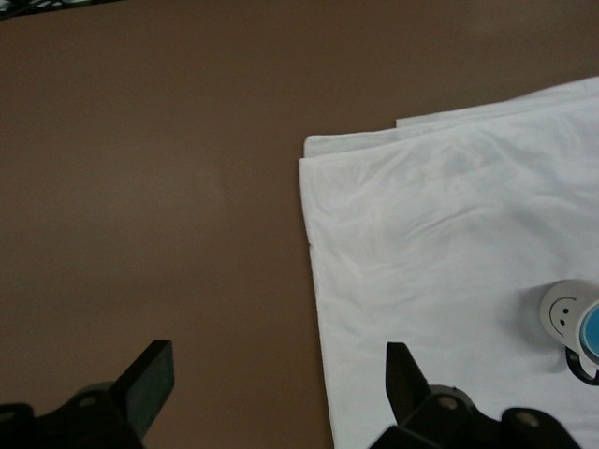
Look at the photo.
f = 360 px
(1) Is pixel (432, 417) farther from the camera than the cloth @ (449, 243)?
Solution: no
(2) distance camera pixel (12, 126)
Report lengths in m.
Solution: Roughly 0.495 m from the viewpoint.
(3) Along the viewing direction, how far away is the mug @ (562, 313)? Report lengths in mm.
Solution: 444 mm or so.
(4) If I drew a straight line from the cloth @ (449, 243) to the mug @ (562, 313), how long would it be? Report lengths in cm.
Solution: Estimated: 15.5 cm.
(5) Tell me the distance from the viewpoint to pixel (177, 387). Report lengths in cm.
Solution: Depth: 53.7 cm.
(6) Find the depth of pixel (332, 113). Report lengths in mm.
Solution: I'd say 480 mm.
